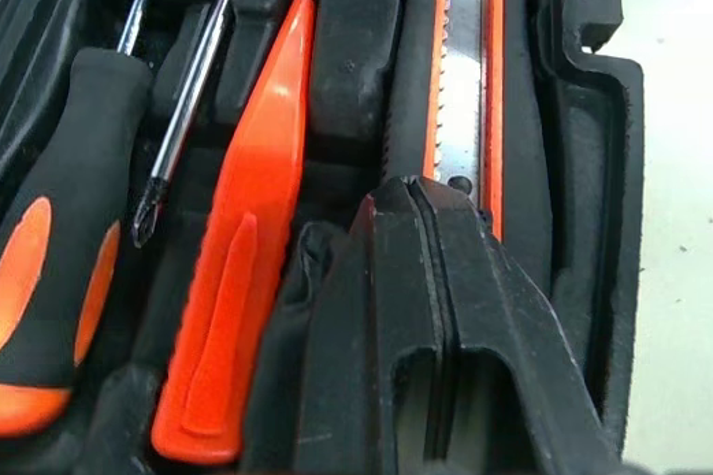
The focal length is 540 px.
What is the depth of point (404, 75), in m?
0.120
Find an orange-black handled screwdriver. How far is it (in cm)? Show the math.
Position in the image: (39, 290)
Edges: (18, 191), (119, 224)
Size in pixels = √((119 - 18)² + (224 - 191)²) = 106 px
True size ≈ 2.2 cm
Distance = focal length × true size / size in pixels = 540 × 2.2 / 106 = 11.2 cm
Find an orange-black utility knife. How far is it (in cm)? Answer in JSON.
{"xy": [460, 45], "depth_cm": 12.6}
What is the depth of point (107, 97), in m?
0.123
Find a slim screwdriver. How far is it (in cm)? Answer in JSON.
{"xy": [196, 99], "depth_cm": 12.6}
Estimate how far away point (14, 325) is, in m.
0.102
